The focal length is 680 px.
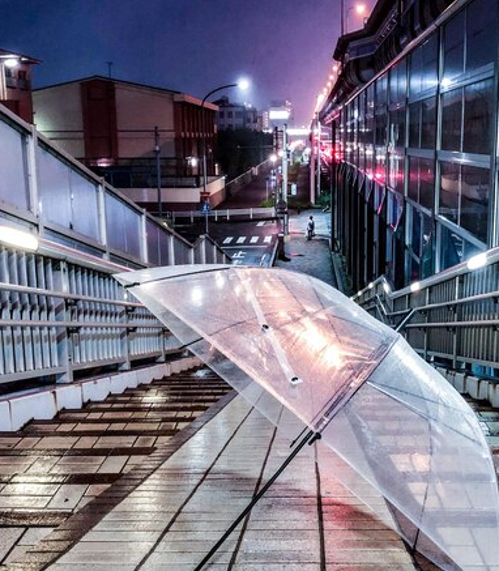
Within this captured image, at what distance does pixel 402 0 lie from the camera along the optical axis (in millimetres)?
18553

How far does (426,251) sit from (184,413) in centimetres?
796

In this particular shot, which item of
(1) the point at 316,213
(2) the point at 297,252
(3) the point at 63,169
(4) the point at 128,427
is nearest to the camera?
(4) the point at 128,427

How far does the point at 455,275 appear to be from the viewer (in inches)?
298

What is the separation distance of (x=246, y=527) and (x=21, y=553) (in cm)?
105

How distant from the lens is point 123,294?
9173 mm

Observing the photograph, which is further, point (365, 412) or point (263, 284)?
point (263, 284)

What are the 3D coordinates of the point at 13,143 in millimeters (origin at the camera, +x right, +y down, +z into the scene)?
(-2559, -1544, 7563)

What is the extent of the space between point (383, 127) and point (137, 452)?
16748 millimetres

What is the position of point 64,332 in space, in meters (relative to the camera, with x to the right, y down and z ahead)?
(-1.79, 0.46, 6.65)

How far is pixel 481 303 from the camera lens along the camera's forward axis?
25.4 feet

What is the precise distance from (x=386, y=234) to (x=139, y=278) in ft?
56.4

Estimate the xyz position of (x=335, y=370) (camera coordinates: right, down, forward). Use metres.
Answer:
(0.32, 0.32, 2.53)

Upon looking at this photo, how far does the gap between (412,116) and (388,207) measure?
11.5 ft

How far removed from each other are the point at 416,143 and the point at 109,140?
41.6 metres

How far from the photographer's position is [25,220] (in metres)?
7.75

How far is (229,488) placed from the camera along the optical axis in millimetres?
3873

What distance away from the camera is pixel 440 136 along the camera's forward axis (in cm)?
1184

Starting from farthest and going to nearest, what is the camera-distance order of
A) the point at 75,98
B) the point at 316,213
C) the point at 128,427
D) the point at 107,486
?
the point at 316,213 > the point at 75,98 > the point at 128,427 > the point at 107,486

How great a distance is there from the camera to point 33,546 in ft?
10.3

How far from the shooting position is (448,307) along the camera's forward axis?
9.06 meters

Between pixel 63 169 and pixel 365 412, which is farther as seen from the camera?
pixel 63 169

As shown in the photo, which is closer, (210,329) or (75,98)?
(210,329)
